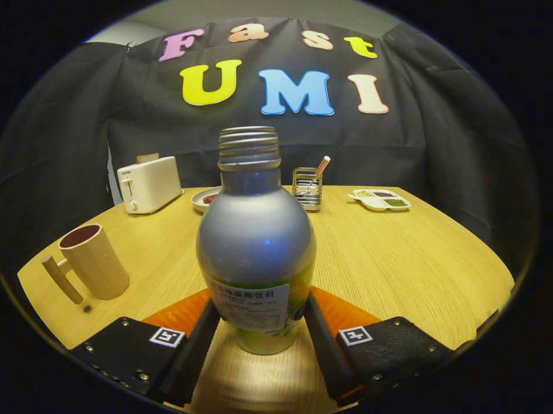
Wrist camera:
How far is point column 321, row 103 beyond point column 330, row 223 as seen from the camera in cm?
28.6

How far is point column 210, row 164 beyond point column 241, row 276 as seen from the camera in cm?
69.4

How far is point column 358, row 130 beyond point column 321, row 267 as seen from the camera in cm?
44.2

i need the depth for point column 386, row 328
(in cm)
6.3

